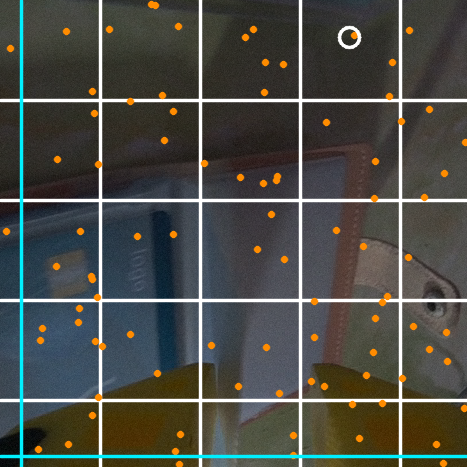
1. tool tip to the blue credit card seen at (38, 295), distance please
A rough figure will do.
50 millimetres
